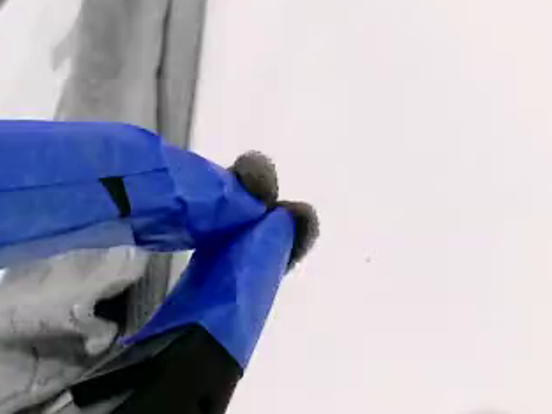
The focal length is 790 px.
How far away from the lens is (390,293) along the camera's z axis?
0.216m

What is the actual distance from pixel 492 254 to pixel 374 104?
0.259 feet

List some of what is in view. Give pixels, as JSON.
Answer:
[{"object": "towel", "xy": [124, 48]}]

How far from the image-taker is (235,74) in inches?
13.40

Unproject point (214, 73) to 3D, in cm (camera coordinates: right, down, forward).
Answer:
(-2.8, -6.0, 35.7)

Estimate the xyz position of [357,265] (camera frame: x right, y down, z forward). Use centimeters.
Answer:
(2.3, 1.7, 23.1)

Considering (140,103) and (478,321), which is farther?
(140,103)

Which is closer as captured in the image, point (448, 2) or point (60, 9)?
point (448, 2)

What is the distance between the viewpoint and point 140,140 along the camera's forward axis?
0.107 m

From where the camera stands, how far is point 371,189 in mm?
240

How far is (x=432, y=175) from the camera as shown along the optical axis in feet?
0.728

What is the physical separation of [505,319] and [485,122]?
0.058 meters

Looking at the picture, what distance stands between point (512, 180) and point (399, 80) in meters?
0.066

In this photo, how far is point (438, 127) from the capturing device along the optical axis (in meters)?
0.229

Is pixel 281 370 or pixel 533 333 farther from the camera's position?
pixel 281 370

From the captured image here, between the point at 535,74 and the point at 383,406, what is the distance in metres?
0.095

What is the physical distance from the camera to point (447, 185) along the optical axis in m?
0.216

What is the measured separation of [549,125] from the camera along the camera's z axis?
0.198 meters
